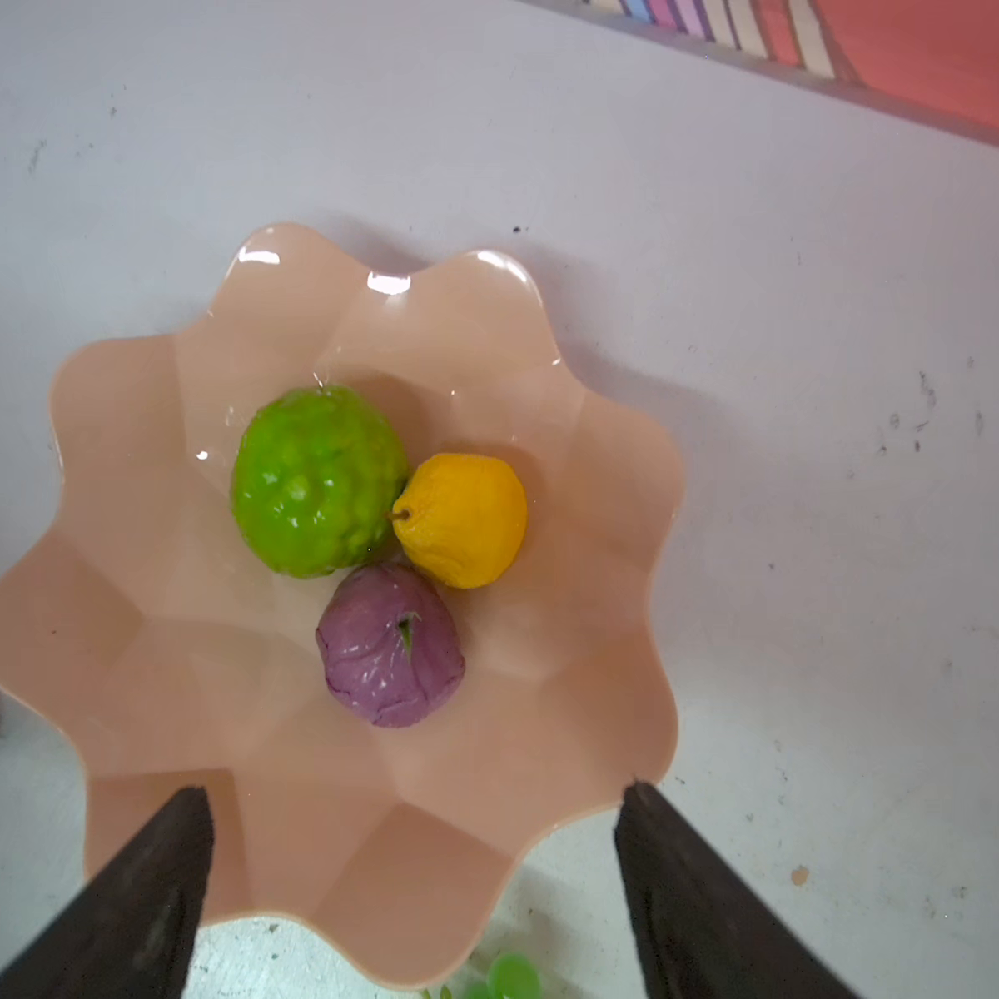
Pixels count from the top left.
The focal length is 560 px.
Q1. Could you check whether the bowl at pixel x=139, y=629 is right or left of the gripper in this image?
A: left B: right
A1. A

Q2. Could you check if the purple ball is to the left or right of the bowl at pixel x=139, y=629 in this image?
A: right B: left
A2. A

